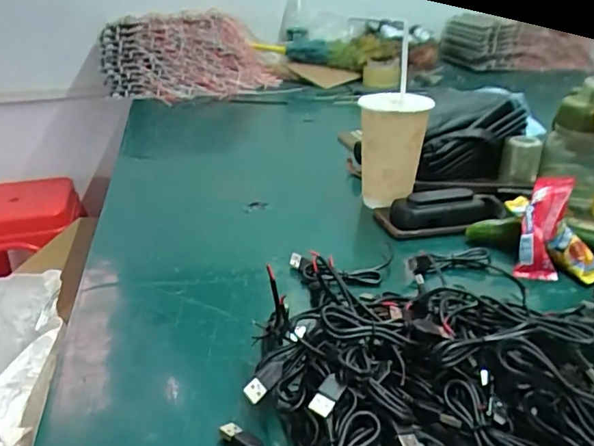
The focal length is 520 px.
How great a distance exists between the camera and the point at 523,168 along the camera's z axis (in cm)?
77.6

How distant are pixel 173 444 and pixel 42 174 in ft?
4.263

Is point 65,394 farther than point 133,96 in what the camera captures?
No

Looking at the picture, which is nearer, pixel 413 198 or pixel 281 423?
pixel 281 423

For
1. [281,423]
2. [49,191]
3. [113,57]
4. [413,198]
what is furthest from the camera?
[49,191]

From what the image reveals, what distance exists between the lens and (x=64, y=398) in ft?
1.187

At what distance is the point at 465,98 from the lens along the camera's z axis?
845 mm

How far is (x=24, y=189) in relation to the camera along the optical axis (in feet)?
4.492

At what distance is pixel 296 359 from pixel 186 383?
0.087 m

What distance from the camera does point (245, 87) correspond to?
4.410 ft

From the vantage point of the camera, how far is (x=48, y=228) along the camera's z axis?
125.9 cm

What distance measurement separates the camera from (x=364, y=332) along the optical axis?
1.199 feet

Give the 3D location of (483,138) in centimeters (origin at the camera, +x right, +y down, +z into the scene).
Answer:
(25.9, -11.8, 74.4)

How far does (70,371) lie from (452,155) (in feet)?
1.871

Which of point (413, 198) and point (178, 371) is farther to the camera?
point (413, 198)

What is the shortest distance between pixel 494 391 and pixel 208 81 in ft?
3.497

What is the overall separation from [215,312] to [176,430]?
13.4 cm

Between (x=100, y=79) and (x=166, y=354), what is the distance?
3.233 feet

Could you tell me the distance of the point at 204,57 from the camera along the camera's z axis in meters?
1.237

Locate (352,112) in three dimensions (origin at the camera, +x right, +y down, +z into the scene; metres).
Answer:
(0.133, -0.267, 1.276)

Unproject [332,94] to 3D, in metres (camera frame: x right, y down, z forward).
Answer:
(0.092, -0.337, 1.381)

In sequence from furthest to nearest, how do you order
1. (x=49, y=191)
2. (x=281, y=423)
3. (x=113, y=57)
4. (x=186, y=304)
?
1. (x=49, y=191)
2. (x=113, y=57)
3. (x=186, y=304)
4. (x=281, y=423)

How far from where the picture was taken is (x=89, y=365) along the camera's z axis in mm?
393
